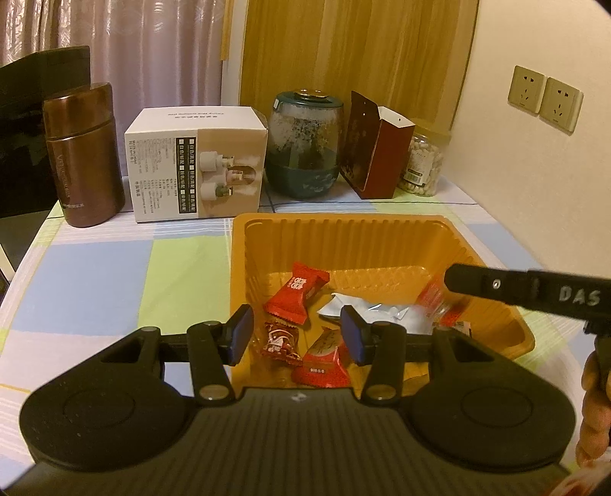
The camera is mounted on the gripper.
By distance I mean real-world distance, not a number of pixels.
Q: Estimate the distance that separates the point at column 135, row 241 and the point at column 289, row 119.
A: 269 mm
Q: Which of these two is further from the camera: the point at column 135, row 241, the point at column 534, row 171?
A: The point at column 534, row 171
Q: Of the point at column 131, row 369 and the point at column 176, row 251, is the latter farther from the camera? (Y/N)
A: Y
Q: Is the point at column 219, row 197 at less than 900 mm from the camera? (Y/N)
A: Y
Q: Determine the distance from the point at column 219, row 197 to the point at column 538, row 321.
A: 496 mm
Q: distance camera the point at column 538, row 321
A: 294 mm
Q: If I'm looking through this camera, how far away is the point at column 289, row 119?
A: 380 mm
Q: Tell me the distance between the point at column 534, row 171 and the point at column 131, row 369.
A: 633 mm
